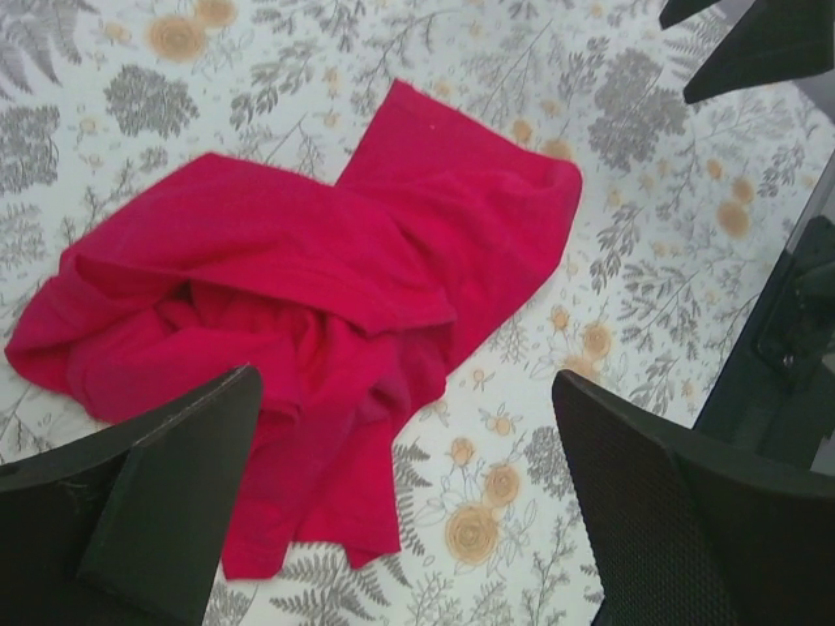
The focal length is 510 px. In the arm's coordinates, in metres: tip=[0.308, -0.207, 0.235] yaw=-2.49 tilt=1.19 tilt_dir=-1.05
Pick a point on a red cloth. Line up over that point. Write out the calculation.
Red cloth: pixel (358, 287)
Where the gripper would land: (326, 423)
Error right in the picture: about 0.015 m
Error up in the picture: about 0.080 m
Picture right, in the arm's axes = (cos(yaw), sin(yaw)) = (cos(-2.49), sin(-2.49)) = (-0.795, -0.606)
Picture up, in the arm's axes = (-sin(yaw), cos(yaw)) = (0.606, -0.795)
Move = error right * picture right + error up * picture up = 0.015 * (-0.795, -0.606) + 0.080 * (0.606, -0.795) = (0.037, -0.073) m
Target = tip + move = (0.308, -0.207) + (0.037, -0.073) = (0.345, -0.280) m
Distance to move = sqrt(0.037^2 + (-0.073)^2) = 0.082 m
Already lined up (within 0.02 m)? 0.082 >= 0.02, so no
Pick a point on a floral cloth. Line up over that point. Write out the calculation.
Floral cloth: pixel (120, 90)
Where the gripper would land: (326, 423)
Error right in the picture: about -0.150 m
Error up in the picture: about 0.234 m
Picture right, in the arm's axes = (cos(yaw), sin(yaw)) = (cos(-2.49), sin(-2.49)) = (-0.795, -0.606)
Picture up, in the arm's axes = (-sin(yaw), cos(yaw)) = (0.606, -0.795)
Move = error right * picture right + error up * picture up = -0.150 * (-0.795, -0.606) + 0.234 * (0.606, -0.795) = (0.261, -0.095) m
Target = tip + move = (0.308, -0.207) + (0.261, -0.095) = (0.569, -0.302) m
Distance to move = sqrt(0.261^2 + (-0.095)^2) = 0.278 m
Already lined up (within 0.02 m)? 0.278 >= 0.02, so no
